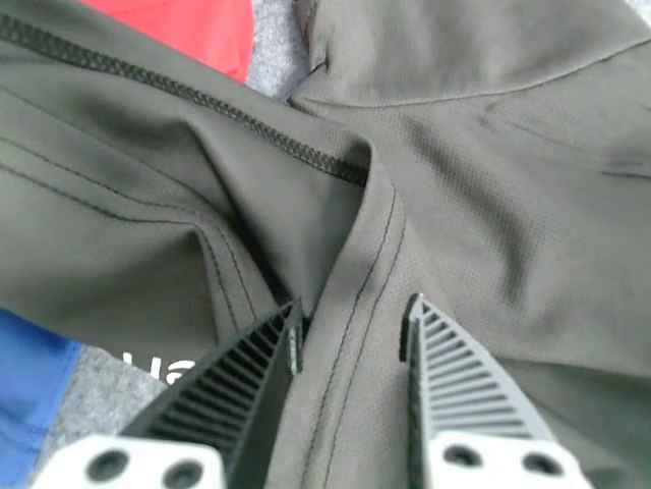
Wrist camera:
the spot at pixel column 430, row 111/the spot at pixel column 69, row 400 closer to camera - the spot at pixel column 69, row 400
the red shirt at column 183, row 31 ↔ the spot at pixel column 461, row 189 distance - 11.7 centimetres
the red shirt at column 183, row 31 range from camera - 16.4 centimetres
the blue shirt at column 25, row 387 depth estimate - 14.5 centimetres
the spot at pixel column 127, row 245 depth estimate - 14.7 centimetres
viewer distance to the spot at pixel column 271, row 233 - 15.7 centimetres
